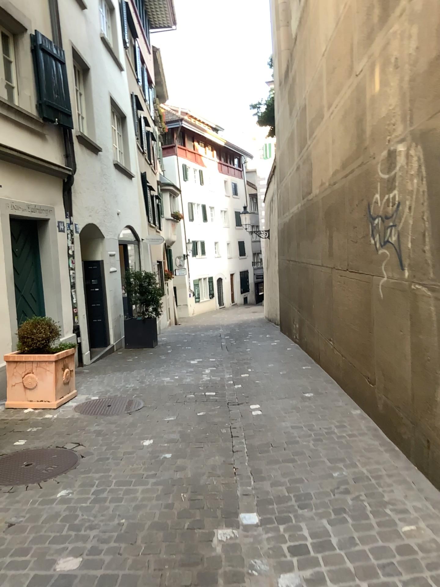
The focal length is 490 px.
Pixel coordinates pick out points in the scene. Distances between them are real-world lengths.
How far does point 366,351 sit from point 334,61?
2907 millimetres

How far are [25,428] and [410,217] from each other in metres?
3.55

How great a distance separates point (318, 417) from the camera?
4.19m

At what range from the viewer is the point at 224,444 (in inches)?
145

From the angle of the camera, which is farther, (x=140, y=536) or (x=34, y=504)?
(x=34, y=504)

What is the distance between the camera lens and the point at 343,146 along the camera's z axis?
466 centimetres

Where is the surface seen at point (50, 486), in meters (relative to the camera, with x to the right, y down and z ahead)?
(-1.06, 1.25, 3.08)

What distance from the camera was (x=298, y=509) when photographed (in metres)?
2.65

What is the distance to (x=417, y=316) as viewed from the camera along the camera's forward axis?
9.57 feet

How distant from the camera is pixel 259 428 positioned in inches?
158

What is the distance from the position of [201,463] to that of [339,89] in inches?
143

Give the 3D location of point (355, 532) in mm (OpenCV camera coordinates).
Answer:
(657, 1181, 2369)

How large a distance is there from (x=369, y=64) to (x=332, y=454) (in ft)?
9.39

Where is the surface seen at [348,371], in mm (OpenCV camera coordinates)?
(1262, 823, 4789)

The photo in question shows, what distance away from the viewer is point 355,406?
4.46m

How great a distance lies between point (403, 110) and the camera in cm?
294

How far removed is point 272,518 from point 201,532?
0.38 meters

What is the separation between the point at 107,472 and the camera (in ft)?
10.7

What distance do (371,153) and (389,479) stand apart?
90.1 inches
